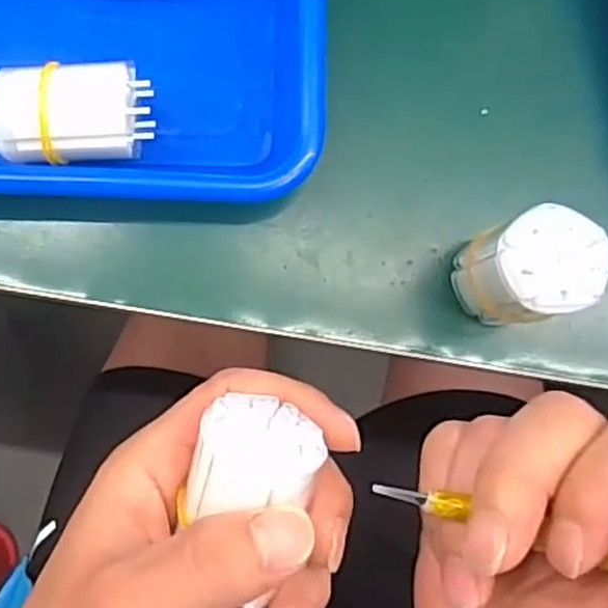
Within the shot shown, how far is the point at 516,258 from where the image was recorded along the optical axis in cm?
27.8

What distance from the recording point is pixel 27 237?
31.9 centimetres

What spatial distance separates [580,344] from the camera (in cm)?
34.6

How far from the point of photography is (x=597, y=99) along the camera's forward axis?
0.357 meters

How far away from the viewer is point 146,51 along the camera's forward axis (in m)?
0.333

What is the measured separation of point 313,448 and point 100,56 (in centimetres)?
21.2

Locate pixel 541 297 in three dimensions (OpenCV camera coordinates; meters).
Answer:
(0.081, -0.003, 0.277)

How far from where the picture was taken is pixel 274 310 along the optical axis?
1.084 feet

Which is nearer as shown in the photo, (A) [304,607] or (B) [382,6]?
(A) [304,607]

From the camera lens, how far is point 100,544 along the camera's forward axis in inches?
8.93

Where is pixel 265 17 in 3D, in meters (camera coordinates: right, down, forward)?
(-0.019, -0.131, 0.337)

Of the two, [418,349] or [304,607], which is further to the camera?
[418,349]

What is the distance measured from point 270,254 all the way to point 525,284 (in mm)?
109

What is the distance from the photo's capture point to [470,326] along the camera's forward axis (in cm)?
34.0

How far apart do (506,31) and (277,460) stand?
9.39 inches

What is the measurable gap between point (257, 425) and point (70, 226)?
5.76 inches

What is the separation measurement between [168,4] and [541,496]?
257 mm

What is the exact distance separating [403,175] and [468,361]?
0.282 feet

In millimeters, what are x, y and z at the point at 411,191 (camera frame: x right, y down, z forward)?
(46, -51, 342)

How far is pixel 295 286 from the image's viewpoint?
332 millimetres

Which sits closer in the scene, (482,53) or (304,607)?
(304,607)
